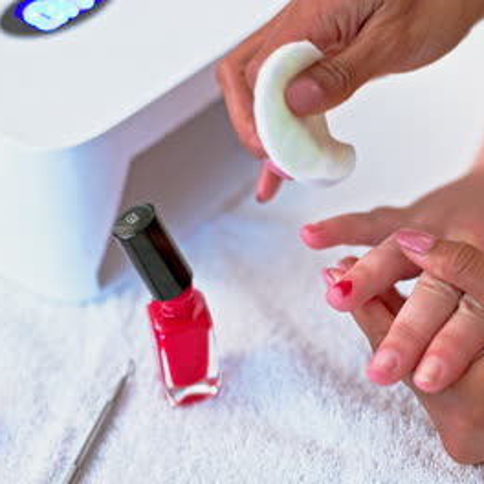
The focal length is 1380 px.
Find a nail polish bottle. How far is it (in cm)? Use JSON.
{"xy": [171, 308], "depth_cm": 49.4}
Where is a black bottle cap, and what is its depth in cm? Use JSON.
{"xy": [153, 252], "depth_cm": 47.1}
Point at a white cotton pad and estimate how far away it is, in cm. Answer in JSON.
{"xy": [292, 131], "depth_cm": 48.3}
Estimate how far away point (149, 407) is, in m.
0.51
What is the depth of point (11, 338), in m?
0.54
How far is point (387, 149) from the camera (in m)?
0.62
